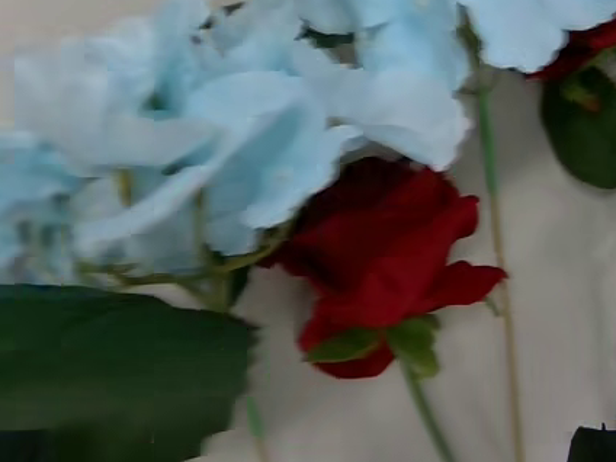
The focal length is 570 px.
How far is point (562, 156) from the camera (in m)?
0.27
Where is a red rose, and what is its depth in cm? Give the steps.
Location: (378, 243)
Endpoints: (351, 164), (404, 318)
Size in pixels = sqrt((404 - 351)^2 + (318 - 164)^2) = 163 px
Real size: about 6.1 cm
Distance from the camera = focal length * real size / size in pixels = 570 * 6.1 / 163 = 21.3 cm
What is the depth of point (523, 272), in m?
0.27
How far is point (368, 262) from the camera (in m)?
0.20
